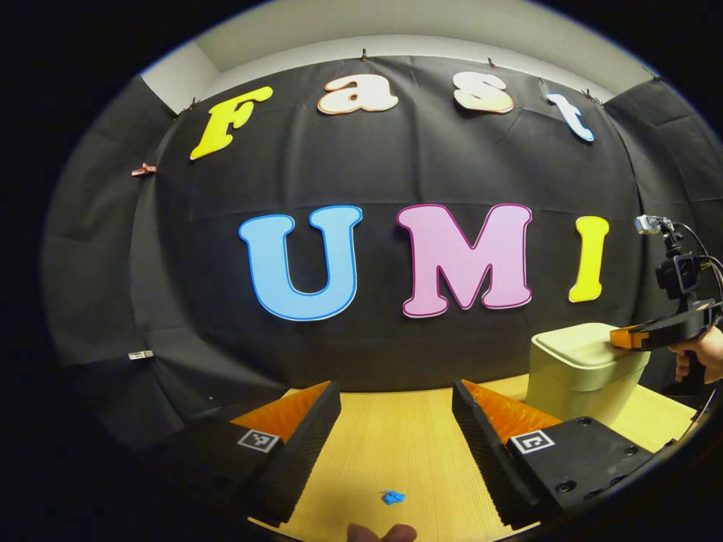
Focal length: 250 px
How far into the scene is point (400, 299), counting from the camera, in cm? Return JSON. Answer: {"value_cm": 57.5}
Need depth of point (500, 391) from the camera. [cm] Return JSON. Answer: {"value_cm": 54.2}
Could you estimate how far point (272, 239) is from the camera, in cm? Return JSON. Answer: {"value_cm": 58.4}
From this vantage point, how far off is point (337, 114), in cm? Return JSON. Answer: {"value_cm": 57.1}
